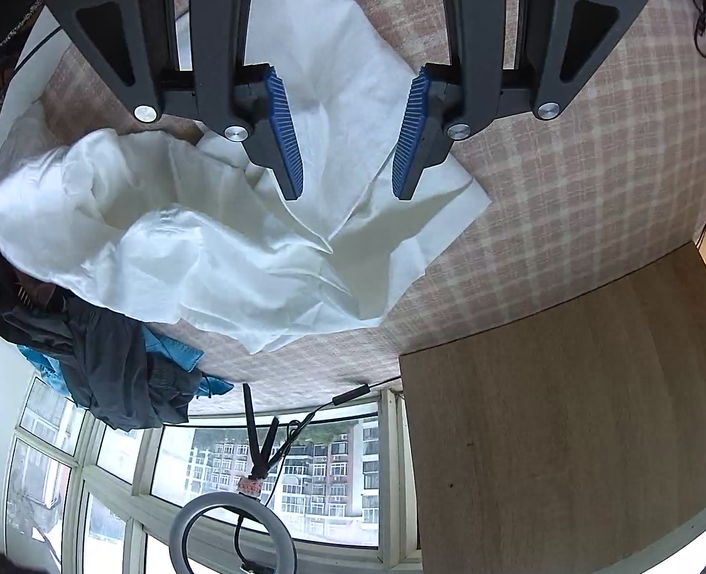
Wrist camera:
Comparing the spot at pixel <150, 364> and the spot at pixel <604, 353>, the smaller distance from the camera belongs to the spot at pixel <604, 353>.
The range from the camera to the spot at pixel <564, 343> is 359 mm.
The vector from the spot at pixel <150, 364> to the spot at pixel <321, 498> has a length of 430 mm.
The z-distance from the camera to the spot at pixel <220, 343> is 446 mm.
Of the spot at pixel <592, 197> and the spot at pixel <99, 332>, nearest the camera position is the spot at pixel <592, 197>.
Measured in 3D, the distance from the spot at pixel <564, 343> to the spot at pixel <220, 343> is 514 mm.
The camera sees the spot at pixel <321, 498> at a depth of 533 mm.
